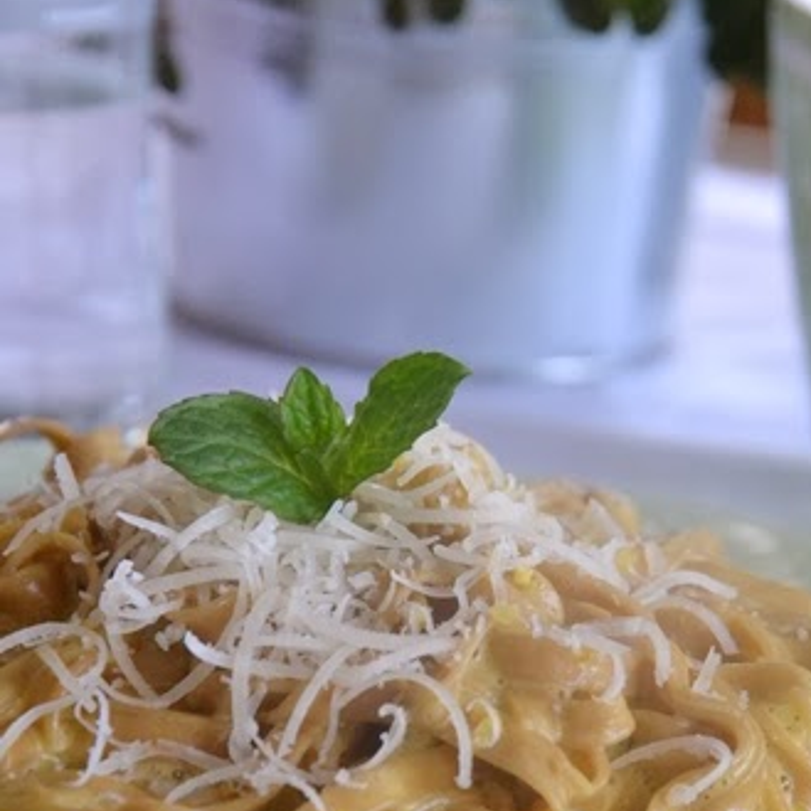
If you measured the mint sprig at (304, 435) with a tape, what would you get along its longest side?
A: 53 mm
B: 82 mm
A
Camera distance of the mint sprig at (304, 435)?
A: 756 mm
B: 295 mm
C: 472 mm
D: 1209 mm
A
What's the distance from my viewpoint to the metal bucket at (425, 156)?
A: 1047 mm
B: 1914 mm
A
